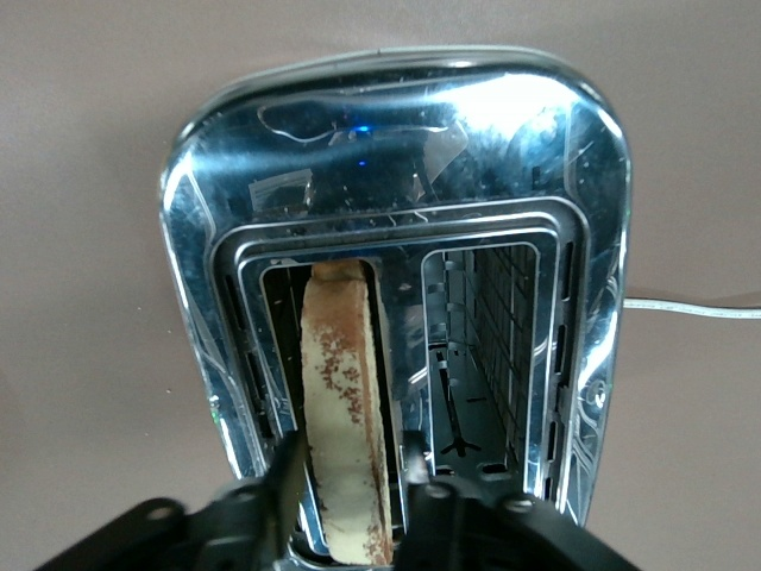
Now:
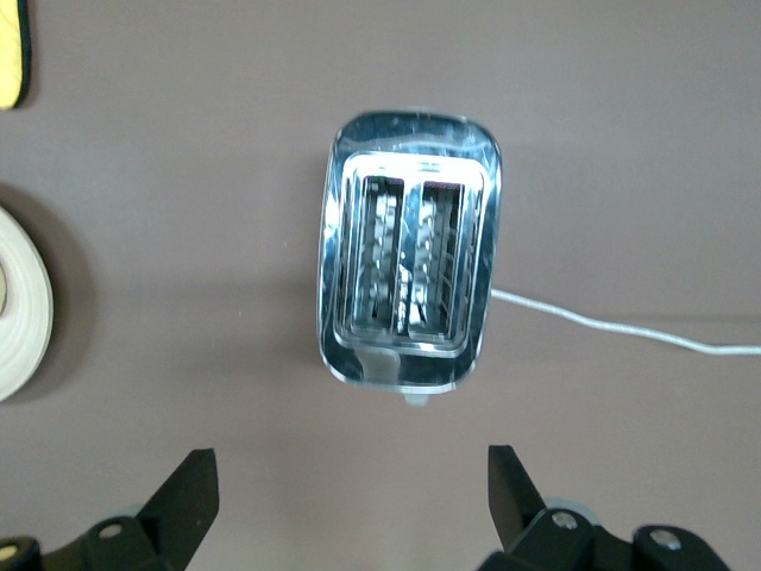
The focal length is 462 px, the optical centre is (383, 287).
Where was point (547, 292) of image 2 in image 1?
[639, 275]
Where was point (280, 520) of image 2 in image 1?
out of view
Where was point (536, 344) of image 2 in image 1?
[622, 350]
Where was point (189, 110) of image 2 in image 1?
out of view
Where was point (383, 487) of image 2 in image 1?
hidden
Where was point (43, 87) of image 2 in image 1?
out of view
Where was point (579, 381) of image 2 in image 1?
[686, 385]
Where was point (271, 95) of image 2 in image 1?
[80, 20]
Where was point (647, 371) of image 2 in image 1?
out of view
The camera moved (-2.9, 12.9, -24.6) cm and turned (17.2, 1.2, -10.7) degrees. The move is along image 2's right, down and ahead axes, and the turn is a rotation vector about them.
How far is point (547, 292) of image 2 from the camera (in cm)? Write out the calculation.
Match in image 1: (639, 275)
Lens distortion: small
Corrected for the turn = (639, 275) rotated by (-17.2, -1.2, 10.7) degrees = (624, 466)
Shift in y = 466 - 292 = 174 px
Pixels from centre = 466 - 287 = 179 px
Depth = (focal length · move down - pixels from centre · move ahead) / shift = (462 · 12.9 - 179 · (-24.6)) / 174 = (5959.8 - (-4403.4)) / 174 = 10363.2 / 174 = 59.6 cm
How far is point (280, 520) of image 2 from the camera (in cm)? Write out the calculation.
Match in image 1: out of view, so can't triangulate
Depth by eye ≈ 65.0 cm
